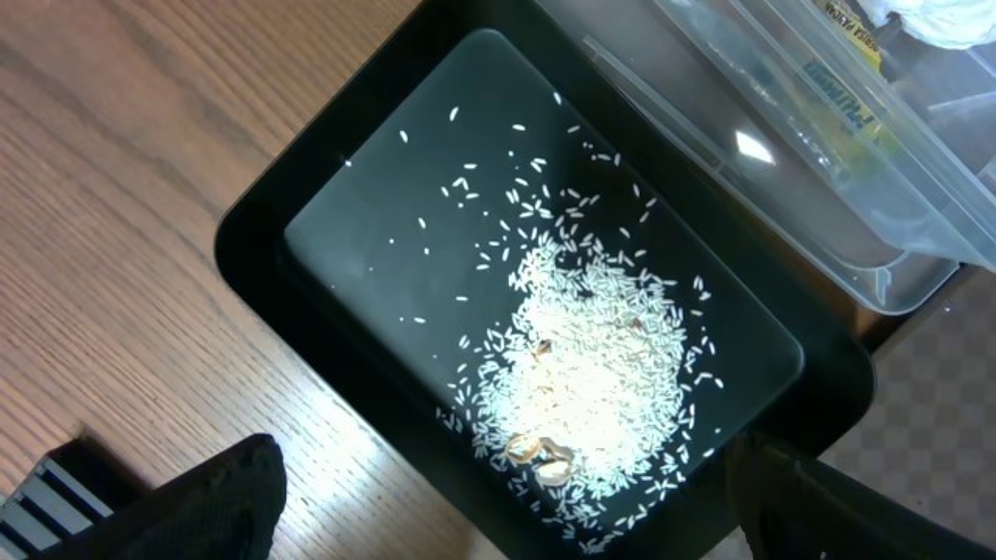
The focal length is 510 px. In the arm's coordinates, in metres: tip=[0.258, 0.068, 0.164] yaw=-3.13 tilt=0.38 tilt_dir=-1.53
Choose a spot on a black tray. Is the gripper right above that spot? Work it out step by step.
Black tray: at (789, 350)
Where the gripper would land: (503, 318)
Error right in the image ≈ 0.152 m
Error up in the image ≈ -0.015 m
Image right, in the arm's axes = (cos(yaw), sin(yaw)) = (cos(-3.13), sin(-3.13)) = (-1.000, -0.012)
Image up, in the arm's axes = (-sin(yaw), cos(yaw)) = (0.012, -1.000)
Move = error right × image right + error up × image up = 0.152 × (-1.000, -0.012) + (-0.015) × (0.012, -1.000) = (-0.152, 0.013) m
Goal = tip + move = (0.258, 0.068) + (-0.152, 0.013) = (0.106, 0.081) m
Distance to move = √((-0.152)² + 0.013²) = 0.153 m
Lined up (within 0.02 m)? 0.153 ≥ 0.02, so no
